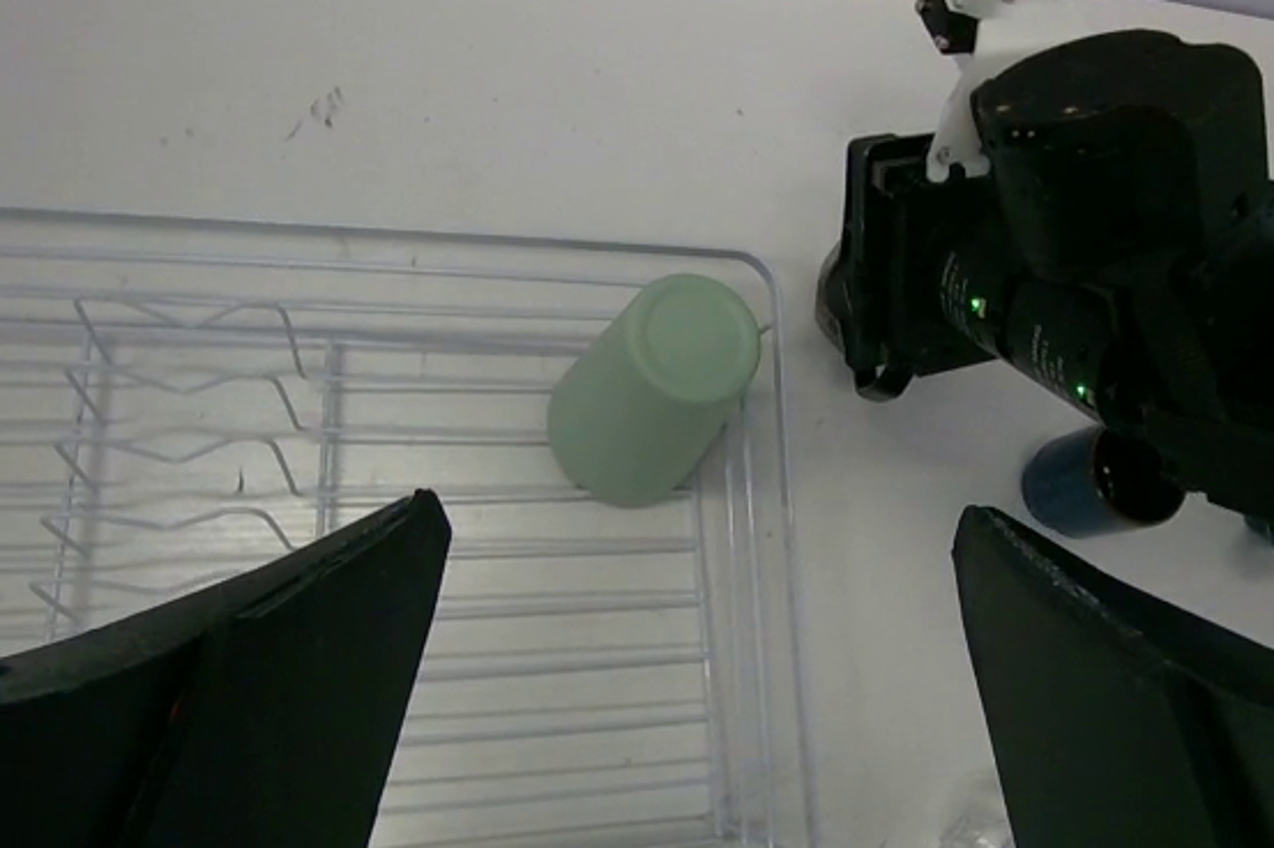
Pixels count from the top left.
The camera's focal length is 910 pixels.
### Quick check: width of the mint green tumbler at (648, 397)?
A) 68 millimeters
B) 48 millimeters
A

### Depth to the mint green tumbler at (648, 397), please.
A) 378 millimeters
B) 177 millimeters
A

